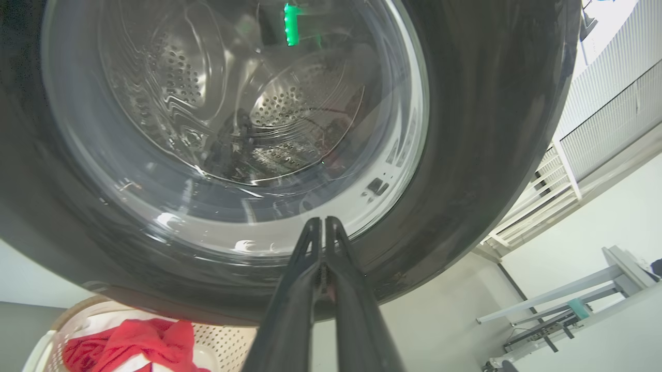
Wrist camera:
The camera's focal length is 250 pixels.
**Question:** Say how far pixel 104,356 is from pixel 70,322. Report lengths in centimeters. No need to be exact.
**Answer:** 7 centimeters.

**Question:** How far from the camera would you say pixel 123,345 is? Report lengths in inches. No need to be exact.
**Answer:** 12 inches.

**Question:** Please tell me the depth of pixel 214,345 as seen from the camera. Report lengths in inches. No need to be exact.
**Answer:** 19 inches.

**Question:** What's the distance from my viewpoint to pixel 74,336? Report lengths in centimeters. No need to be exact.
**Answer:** 33 centimeters.

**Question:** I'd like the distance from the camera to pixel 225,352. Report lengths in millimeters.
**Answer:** 473 millimeters.

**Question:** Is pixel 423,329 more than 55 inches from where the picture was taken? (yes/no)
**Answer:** No.

